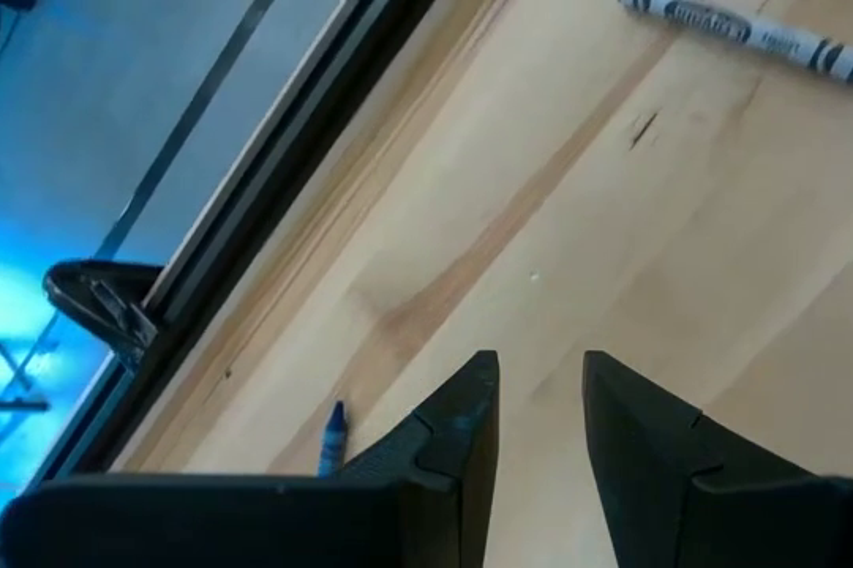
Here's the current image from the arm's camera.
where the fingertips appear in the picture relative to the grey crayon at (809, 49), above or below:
below
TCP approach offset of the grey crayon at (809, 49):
7.3cm
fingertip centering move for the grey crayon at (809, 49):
right: 8.4cm, up: 7.1cm
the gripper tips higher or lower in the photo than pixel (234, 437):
higher
